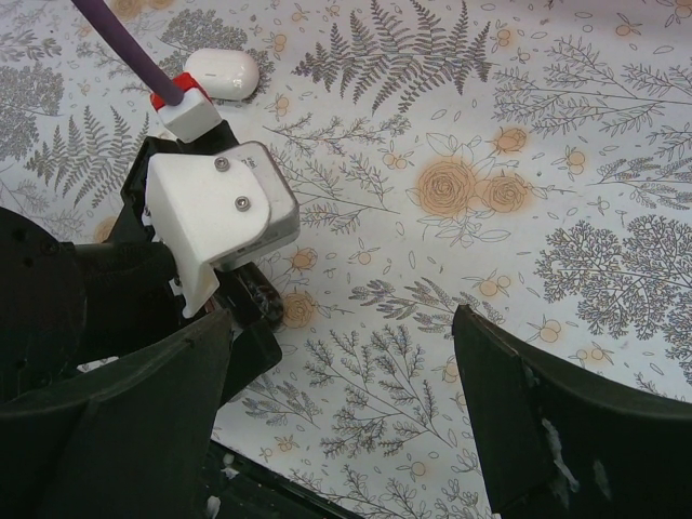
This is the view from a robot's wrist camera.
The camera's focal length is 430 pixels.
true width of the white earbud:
1.5 in
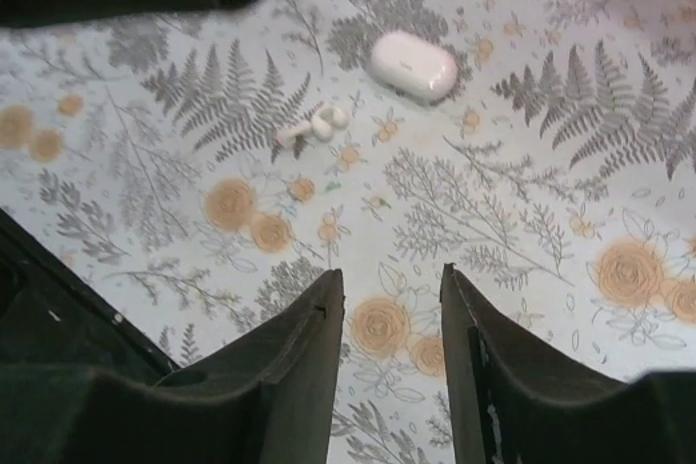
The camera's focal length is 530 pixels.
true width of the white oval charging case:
1.5 in
